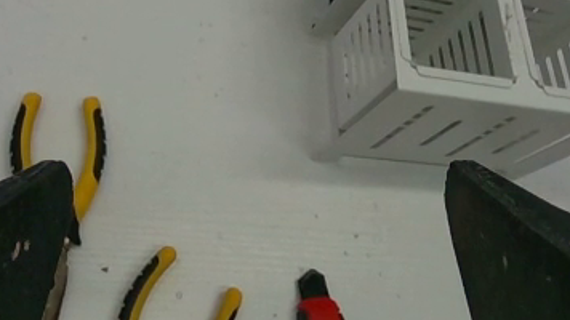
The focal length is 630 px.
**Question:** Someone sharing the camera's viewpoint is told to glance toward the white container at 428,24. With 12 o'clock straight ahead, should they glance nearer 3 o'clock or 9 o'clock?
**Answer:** 3 o'clock

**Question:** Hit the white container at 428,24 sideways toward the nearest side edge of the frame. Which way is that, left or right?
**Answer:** Right

